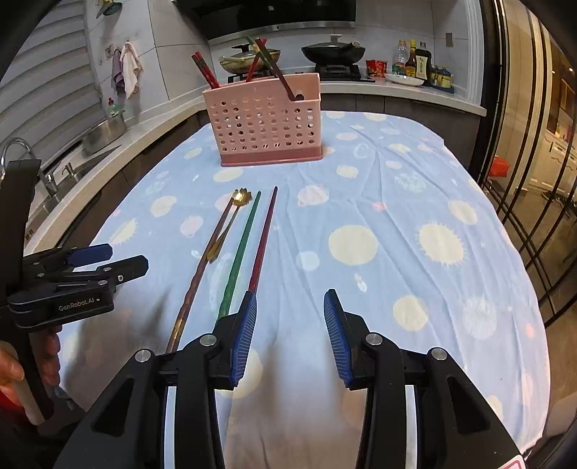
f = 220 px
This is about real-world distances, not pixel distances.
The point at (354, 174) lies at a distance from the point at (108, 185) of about 23.5 inches.
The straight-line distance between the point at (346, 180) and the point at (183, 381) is 12.1 inches.
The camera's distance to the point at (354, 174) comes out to 12.4 inches.
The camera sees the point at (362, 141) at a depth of 15.8 inches.
